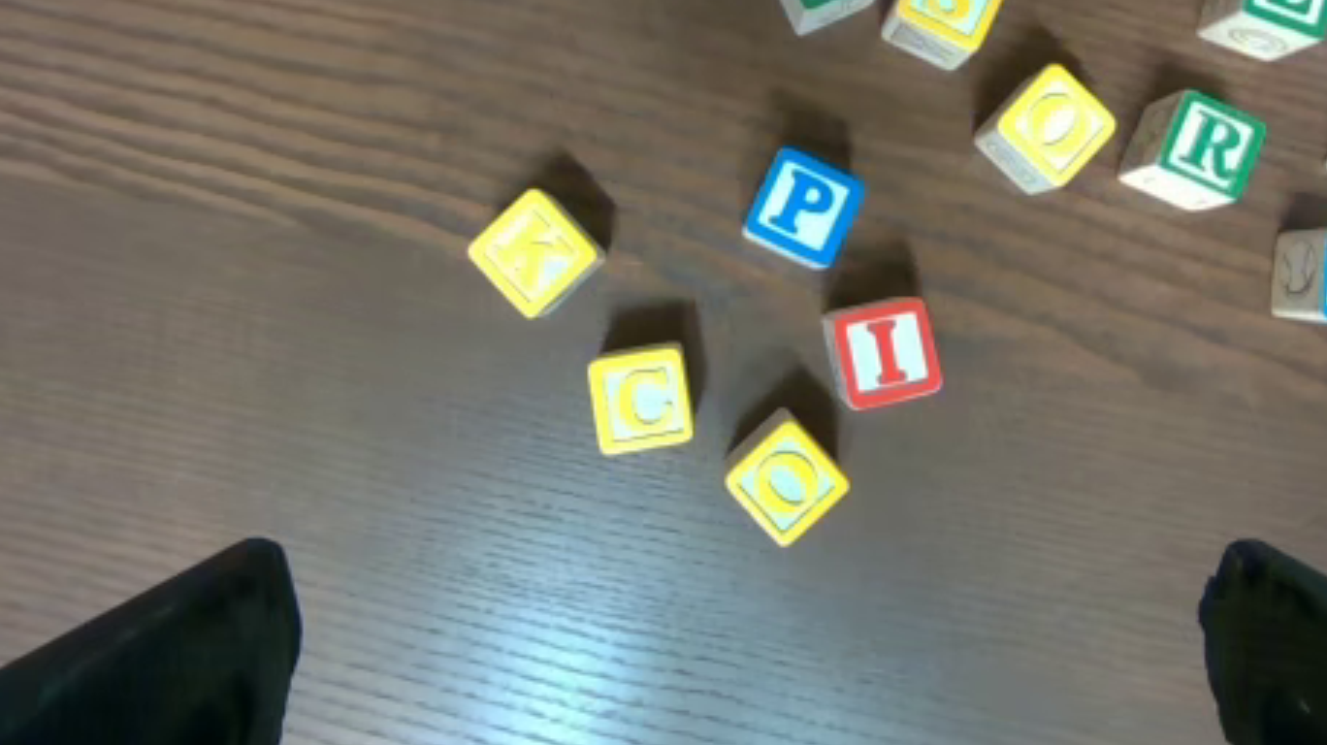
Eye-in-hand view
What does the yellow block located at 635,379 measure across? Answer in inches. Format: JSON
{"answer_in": 1.1}
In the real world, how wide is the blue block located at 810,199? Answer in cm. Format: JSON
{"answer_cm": 3.0}
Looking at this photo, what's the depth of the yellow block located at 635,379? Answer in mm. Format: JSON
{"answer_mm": 296}
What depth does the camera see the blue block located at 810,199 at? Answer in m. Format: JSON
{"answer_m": 0.299}
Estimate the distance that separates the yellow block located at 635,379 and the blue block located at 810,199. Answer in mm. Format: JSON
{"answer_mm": 79}
